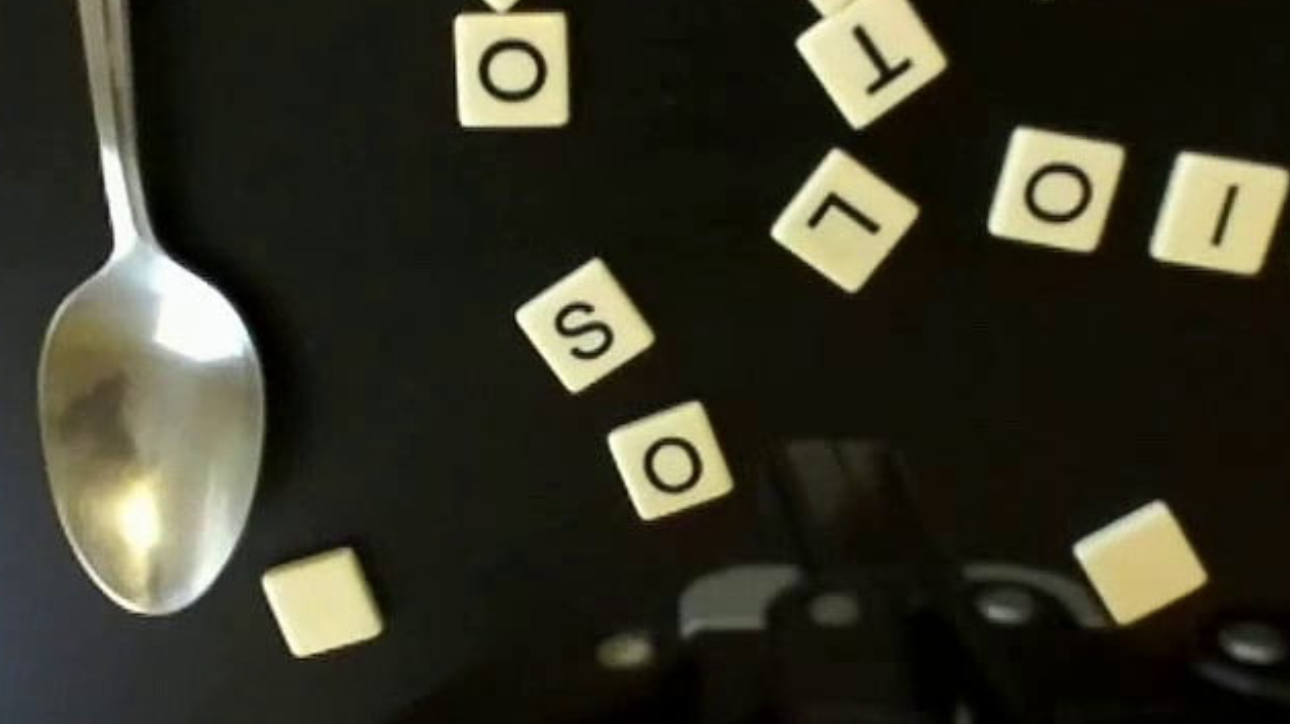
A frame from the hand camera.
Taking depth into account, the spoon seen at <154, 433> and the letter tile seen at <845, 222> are 129 millimeters apart.
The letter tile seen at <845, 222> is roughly 20 millimeters across.
